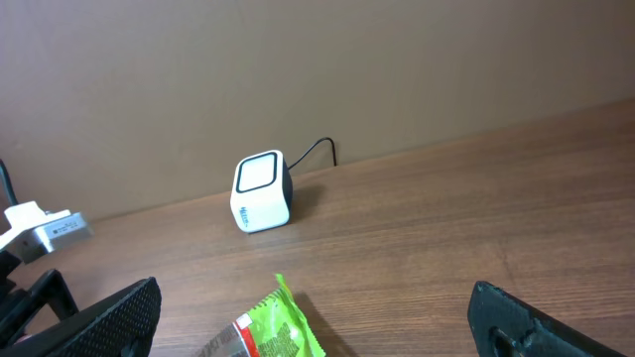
I'd like to know which is nearer the camera: the surface at <285, 203> or the surface at <111, 109>. surface at <285, 203>
I'd like to know which is nearer the camera: the surface at <181, 332> or the surface at <615, 300>. surface at <615, 300>
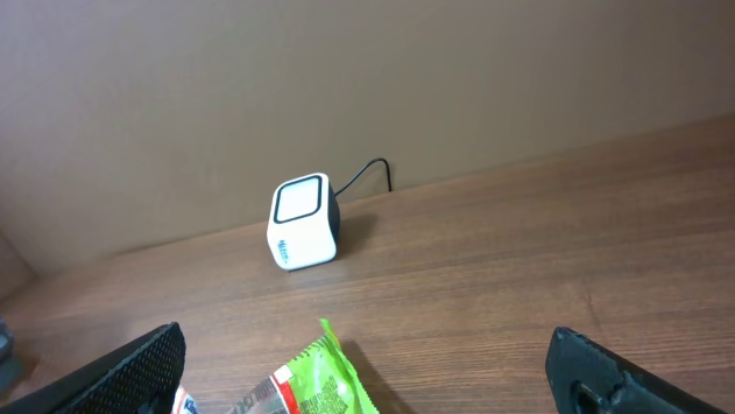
I'd like to know which is nearer the camera: the surface at <281, 97> or the surface at <524, 42>. surface at <524, 42>
I'd like to know which is nearer the camera: the surface at <562, 167> or the surface at <638, 208>. surface at <638, 208>
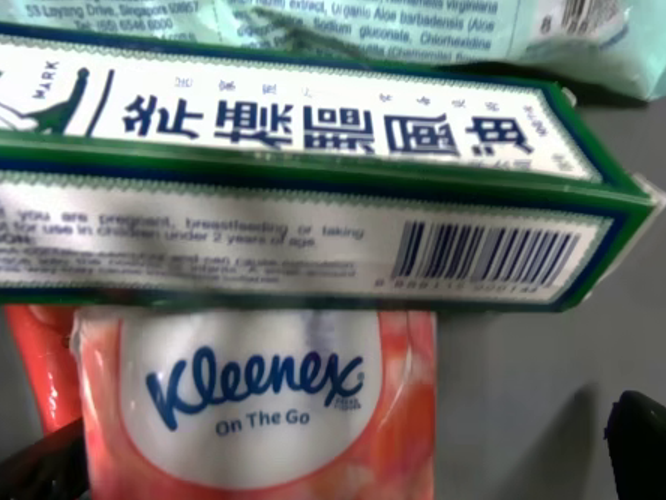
I'd like to know which is nearer the camera: the surface at <591, 308> or the surface at <39, 201>. surface at <39, 201>
I'd like to know which is nearer the camera: the surface at <477, 328> or the surface at <354, 485>. surface at <354, 485>
